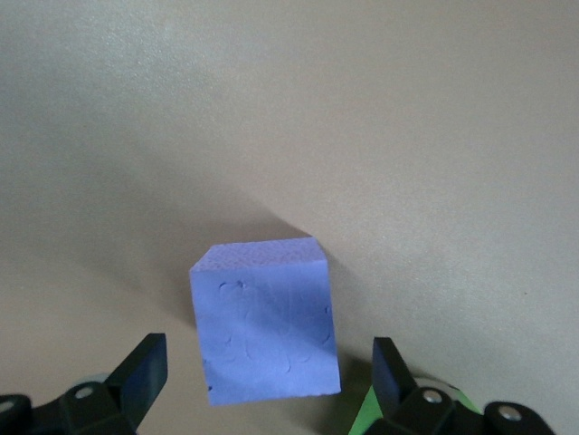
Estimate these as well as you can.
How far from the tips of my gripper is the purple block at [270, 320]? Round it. 1 inch
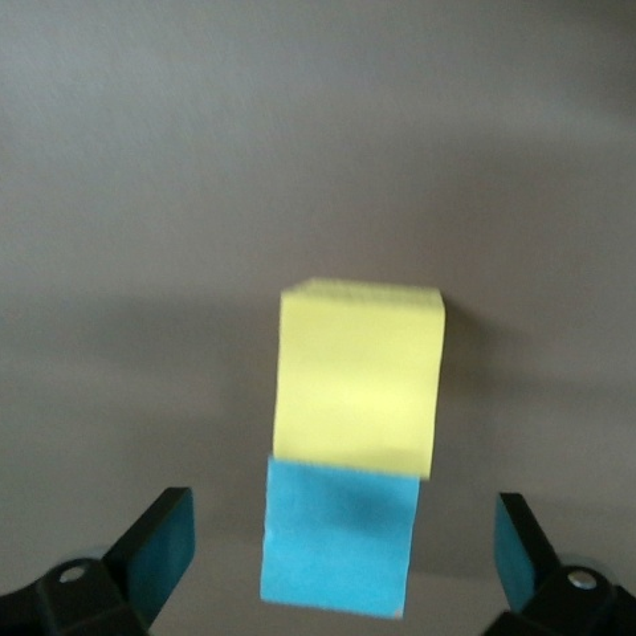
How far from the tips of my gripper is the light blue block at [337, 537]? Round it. 1 inch
